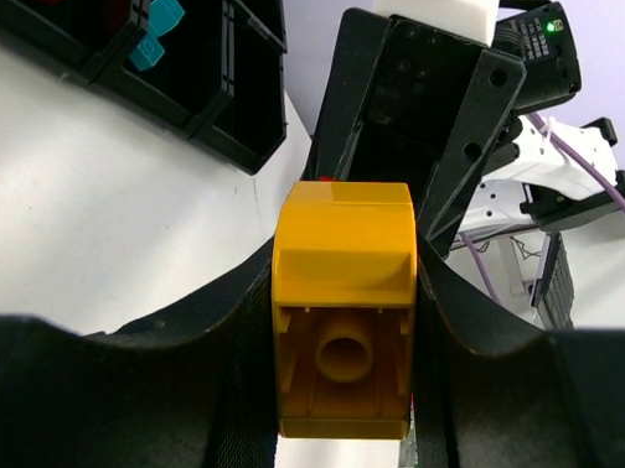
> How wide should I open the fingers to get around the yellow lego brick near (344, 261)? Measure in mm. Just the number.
30
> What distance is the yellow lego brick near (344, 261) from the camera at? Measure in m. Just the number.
0.103
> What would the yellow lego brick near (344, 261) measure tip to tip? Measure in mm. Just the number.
60
